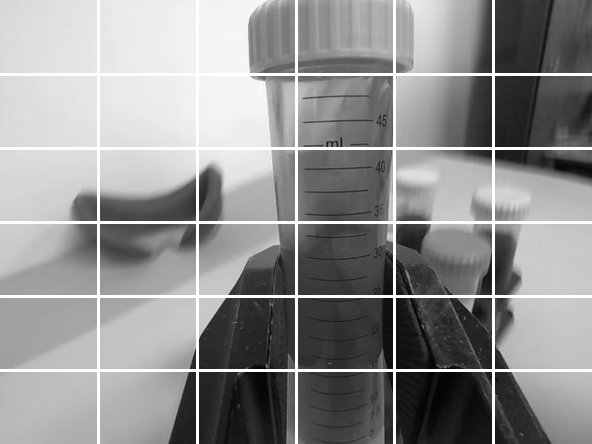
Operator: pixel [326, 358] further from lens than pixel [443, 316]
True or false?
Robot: true
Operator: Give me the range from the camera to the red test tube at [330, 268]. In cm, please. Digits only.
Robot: 7.7
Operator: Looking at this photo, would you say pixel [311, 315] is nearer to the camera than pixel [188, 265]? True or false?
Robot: true
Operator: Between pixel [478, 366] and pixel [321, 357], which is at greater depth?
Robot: pixel [321, 357]
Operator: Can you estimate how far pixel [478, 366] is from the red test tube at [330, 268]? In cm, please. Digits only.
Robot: 3.2
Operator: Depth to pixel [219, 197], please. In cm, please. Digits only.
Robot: 46.8
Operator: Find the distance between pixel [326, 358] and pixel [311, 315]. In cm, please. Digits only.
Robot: 1.1
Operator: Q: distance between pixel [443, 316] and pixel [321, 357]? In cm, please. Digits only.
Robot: 3.3
